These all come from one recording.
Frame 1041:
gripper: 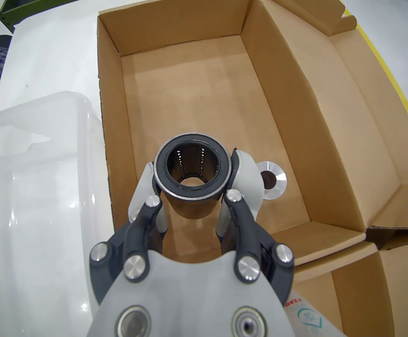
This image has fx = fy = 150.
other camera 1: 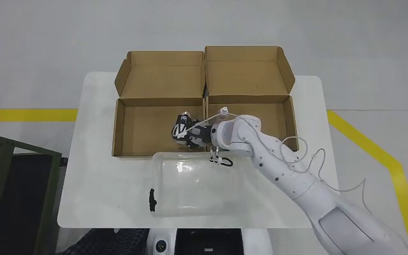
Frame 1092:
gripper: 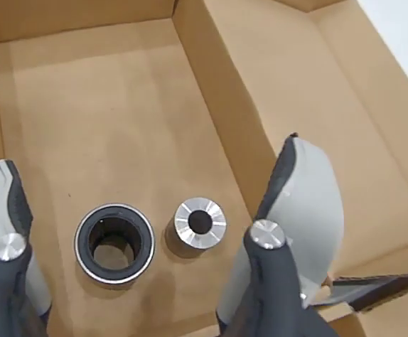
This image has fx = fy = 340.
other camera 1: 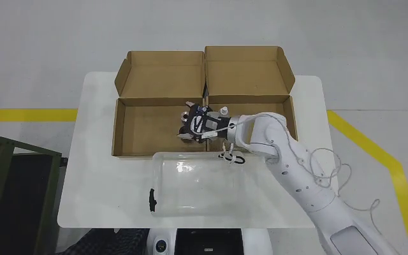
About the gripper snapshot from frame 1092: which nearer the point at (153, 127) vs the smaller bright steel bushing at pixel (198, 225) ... The smaller bright steel bushing at pixel (198, 225)
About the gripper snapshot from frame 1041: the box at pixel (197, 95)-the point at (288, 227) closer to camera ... The point at (288, 227)
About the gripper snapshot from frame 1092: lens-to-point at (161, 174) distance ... 31 centimetres
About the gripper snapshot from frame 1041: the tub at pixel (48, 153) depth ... 19 centimetres
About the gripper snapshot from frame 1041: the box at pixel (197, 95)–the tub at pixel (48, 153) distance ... 21 centimetres
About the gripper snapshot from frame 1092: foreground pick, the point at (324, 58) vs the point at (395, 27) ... The point at (324, 58)
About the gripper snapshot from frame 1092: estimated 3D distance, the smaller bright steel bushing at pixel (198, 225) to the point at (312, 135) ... 13 centimetres
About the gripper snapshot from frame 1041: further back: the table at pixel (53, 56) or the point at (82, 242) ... The table at pixel (53, 56)
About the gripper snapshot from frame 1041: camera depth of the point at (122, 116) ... 19 centimetres
